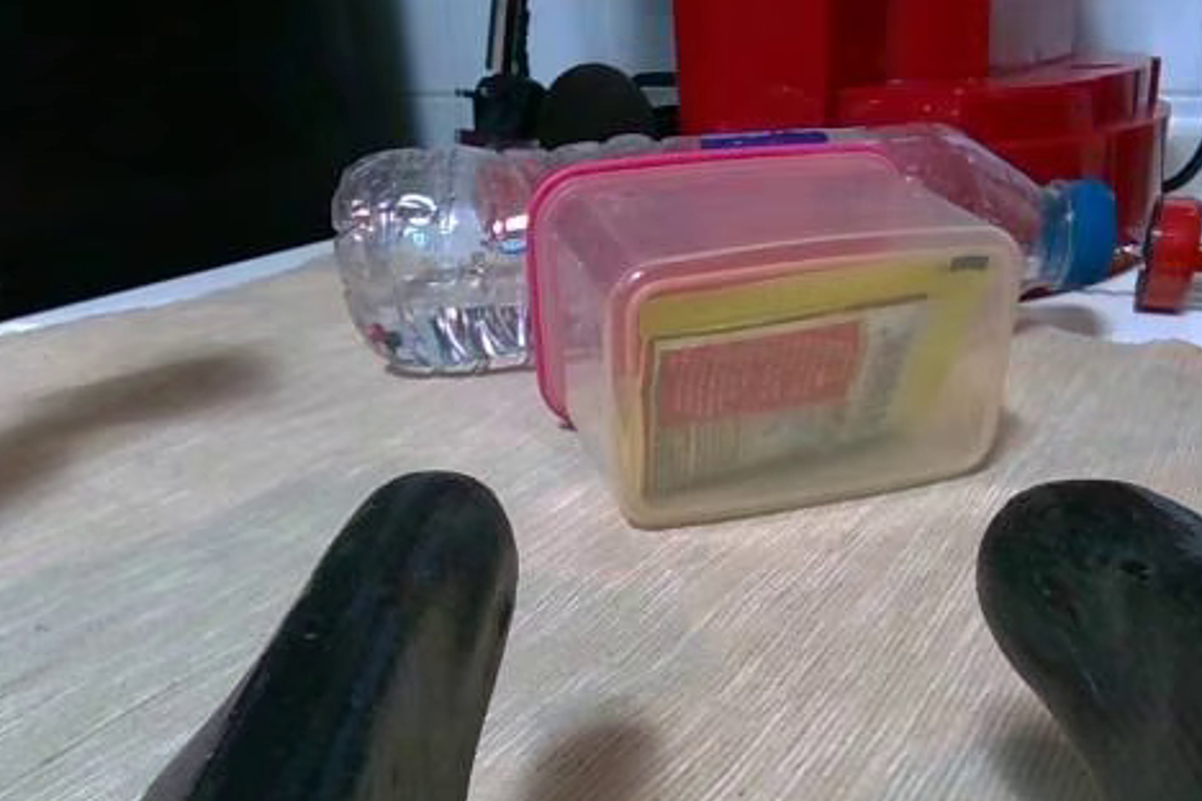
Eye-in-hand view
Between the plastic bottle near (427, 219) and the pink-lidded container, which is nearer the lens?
The pink-lidded container
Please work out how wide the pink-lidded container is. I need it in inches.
Approximately 4.1 inches
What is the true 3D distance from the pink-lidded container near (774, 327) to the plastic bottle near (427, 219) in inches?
Approximately 5.1 inches
